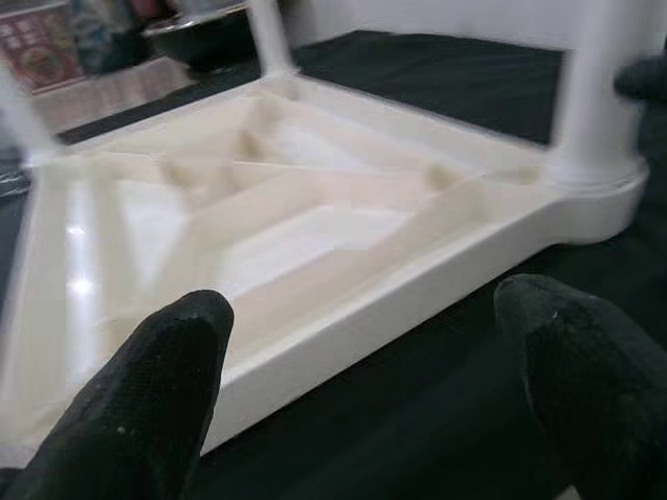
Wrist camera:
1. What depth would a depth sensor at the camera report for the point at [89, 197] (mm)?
Maybe 391 mm.
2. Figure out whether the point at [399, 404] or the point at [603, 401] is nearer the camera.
Looks like the point at [603, 401].
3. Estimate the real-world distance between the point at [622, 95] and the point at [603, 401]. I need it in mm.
roughly 207 mm
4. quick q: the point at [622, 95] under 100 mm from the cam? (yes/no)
no
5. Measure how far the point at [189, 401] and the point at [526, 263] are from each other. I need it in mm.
My estimate is 229 mm.
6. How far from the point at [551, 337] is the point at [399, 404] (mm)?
It comes to 137 mm.
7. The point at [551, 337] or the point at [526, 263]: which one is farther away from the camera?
The point at [526, 263] sits farther back.
